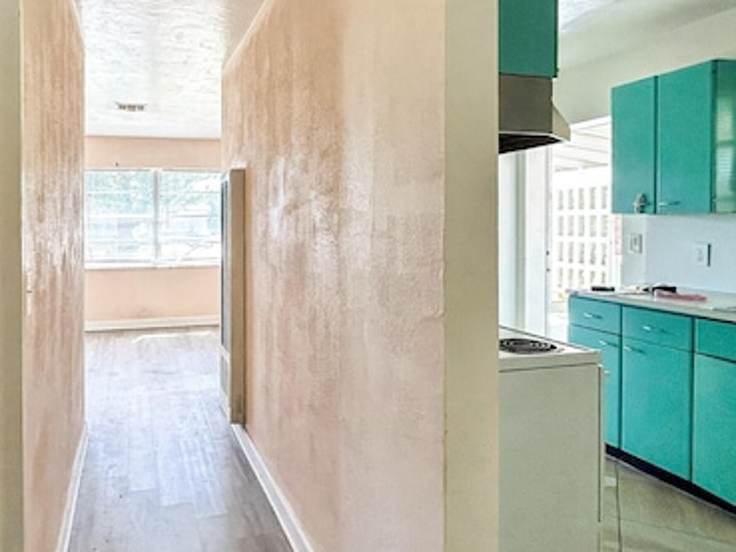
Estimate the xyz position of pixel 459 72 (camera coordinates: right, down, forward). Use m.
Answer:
(0.20, -0.44, 1.53)

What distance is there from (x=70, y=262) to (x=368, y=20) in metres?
2.09

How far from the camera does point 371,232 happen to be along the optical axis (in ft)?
6.50

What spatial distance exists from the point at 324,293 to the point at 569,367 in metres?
0.87

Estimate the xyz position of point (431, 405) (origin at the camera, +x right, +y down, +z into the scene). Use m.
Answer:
(0.15, 0.30, 1.59)

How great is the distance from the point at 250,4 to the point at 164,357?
427cm

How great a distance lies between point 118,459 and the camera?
3916 mm

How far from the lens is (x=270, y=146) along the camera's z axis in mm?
3439

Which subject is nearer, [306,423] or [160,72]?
[306,423]

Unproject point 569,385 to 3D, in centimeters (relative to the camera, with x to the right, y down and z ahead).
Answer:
(63, 34, 218)

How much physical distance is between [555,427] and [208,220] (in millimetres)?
7720

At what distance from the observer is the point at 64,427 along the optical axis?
3.00 m

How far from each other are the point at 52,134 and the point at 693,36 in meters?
3.41

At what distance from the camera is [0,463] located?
1.75 metres

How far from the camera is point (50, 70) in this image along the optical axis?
2.52m

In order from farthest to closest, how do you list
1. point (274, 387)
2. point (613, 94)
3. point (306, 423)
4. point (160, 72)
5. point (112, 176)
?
1. point (112, 176)
2. point (160, 72)
3. point (613, 94)
4. point (274, 387)
5. point (306, 423)

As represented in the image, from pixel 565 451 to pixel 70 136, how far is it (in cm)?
261

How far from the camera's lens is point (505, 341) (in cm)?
248

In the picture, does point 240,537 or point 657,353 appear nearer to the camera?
point 240,537

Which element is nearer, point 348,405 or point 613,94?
point 348,405

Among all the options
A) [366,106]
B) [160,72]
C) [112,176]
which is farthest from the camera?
[112,176]

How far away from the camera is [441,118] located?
1541mm

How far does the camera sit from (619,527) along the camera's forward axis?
301 cm
